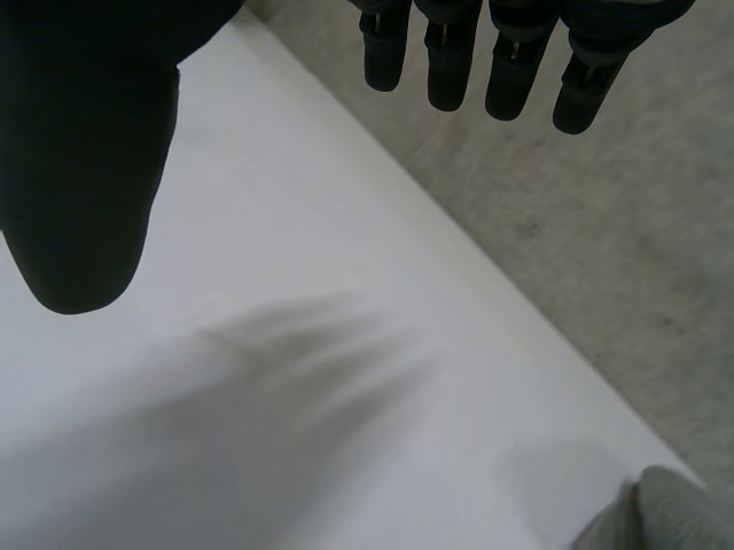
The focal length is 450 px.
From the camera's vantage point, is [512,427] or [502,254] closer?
[512,427]

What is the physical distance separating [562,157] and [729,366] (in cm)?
32.2

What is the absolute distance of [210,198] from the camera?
31.0cm

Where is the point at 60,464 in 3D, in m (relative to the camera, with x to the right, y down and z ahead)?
(-0.099, 0.063, 0.146)

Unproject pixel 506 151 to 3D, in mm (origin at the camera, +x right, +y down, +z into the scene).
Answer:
(205, -172, 646)

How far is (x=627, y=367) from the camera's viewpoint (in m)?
0.585

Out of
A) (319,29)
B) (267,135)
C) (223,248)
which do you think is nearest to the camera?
(223,248)

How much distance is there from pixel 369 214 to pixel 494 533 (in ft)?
1.035

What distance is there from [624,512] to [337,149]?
0.471m

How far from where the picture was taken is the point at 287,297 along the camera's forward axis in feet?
0.938

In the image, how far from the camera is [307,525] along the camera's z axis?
0.185 m

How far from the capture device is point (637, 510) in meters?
0.308

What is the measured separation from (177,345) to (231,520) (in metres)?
0.080

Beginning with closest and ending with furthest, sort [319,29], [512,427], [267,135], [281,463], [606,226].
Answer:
[281,463], [512,427], [267,135], [606,226], [319,29]

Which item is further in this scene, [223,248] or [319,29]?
[319,29]

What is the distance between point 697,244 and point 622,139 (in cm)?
15.7

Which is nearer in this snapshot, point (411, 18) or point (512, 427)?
point (512, 427)

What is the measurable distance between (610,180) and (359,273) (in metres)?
0.402

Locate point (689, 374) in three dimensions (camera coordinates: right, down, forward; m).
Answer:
(0.401, 0.126, 0.549)

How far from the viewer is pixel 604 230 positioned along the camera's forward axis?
58.6 cm

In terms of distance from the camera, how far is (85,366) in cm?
17.4

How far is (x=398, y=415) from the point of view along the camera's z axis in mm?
272

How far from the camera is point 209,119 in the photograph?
1.308ft
